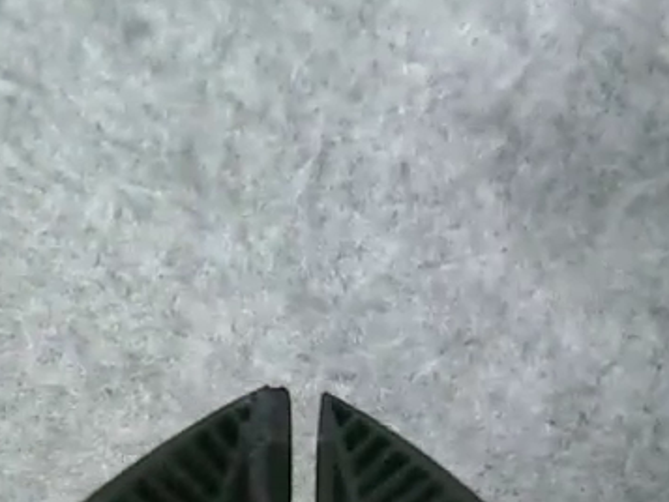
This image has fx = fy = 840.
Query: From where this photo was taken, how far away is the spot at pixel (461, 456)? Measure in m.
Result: About 0.217 meters from the camera.
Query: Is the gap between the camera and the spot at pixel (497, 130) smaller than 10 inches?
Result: Yep.
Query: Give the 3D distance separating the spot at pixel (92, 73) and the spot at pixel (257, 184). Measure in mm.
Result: I'd say 42 millimeters.
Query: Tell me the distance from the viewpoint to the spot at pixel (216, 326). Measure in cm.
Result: The camera is 20.5 centimeters from the spot at pixel (216, 326).
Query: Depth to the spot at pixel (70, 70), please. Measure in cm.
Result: Maybe 18.5 centimeters.
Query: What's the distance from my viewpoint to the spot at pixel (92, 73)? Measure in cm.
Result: Around 18.5 centimeters.
